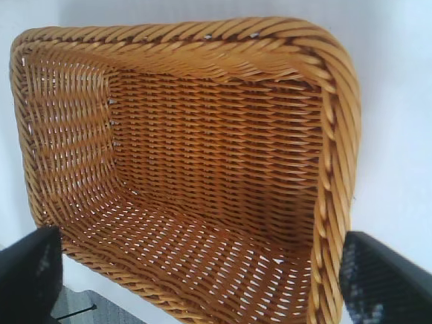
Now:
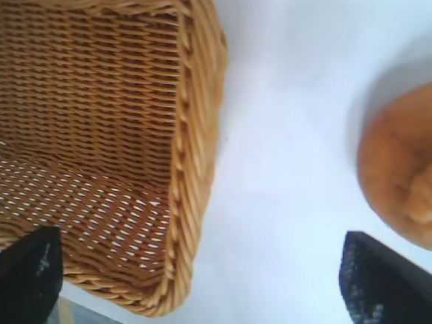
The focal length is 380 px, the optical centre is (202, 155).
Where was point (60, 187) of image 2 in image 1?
[187, 237]
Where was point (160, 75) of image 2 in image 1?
[284, 135]
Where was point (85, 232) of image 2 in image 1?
[214, 285]
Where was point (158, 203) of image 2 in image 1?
[281, 261]
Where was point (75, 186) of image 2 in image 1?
[200, 237]
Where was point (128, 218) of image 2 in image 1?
[253, 275]
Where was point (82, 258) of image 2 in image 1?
[214, 312]
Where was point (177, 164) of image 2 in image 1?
[320, 231]
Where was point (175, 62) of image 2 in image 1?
[299, 124]
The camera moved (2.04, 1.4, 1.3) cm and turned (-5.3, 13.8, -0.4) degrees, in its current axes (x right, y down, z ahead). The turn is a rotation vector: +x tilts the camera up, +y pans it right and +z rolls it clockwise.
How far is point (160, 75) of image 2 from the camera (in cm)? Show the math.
Same point in image 1: (284, 135)
Lens distortion: small
With the camera's turn undone = (284, 135) rotated by (5.3, -13.8, 0.4) degrees = (192, 100)
Disparity in x = 192 - 160 = 32 px
Pixels from centre = 192 - 202 = -10 px
Depth = (focal length * move right - pixels from centre * move ahead) / disparity = (380 * 2.04 - (-10) * 1.3) / 32 = (775.2 - (-13)) / 32 = 788.2 / 32 = 24.6 cm
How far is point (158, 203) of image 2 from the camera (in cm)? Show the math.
Same point in image 1: (281, 261)
Lens distortion: small
With the camera's turn undone = (281, 261) rotated by (5.3, -13.8, 0.4) degrees = (187, 222)
Disparity in x = 187 - 158 = 29 px
Pixels from centre = 187 - 202 = -15 px
Depth = (focal length * move right - pixels from centre * move ahead) / disparity = (380 * 2.04 - (-15) * 1.3) / 29 = (775.2 - (-19.5)) / 29 = 794.7 / 29 = 27.4 cm
